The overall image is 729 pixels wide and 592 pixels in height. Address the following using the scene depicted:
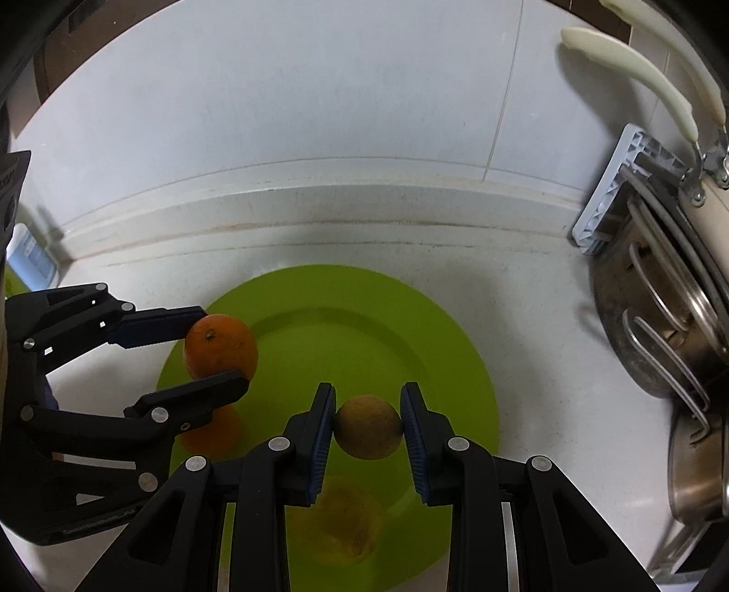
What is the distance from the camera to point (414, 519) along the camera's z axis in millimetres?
114

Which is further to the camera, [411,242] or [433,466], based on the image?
[411,242]

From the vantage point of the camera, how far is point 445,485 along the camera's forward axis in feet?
0.204

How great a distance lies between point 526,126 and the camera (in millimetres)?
188

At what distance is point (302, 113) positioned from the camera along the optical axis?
19.1 cm

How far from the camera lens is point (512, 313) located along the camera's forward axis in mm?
209

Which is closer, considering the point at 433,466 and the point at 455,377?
the point at 433,466

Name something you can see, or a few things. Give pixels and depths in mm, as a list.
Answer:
- plate [446,347]: 172 mm
- yellowish fruit [348,520]: 87 mm
- small brownish-yellow fruit [369,427]: 98 mm

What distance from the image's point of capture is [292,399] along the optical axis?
16.5 cm

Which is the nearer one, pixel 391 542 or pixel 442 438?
pixel 442 438

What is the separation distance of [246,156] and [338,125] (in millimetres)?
88

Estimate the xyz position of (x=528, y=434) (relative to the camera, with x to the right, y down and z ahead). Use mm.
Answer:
(112, 92, 151)

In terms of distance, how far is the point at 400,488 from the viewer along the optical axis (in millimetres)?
130

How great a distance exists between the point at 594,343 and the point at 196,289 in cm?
36.5

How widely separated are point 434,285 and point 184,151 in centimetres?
26.3

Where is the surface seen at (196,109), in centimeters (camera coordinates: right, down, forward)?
(-14.3, -16.3, 17.1)

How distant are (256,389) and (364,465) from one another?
0.084 metres

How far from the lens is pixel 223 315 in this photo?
0.436 feet
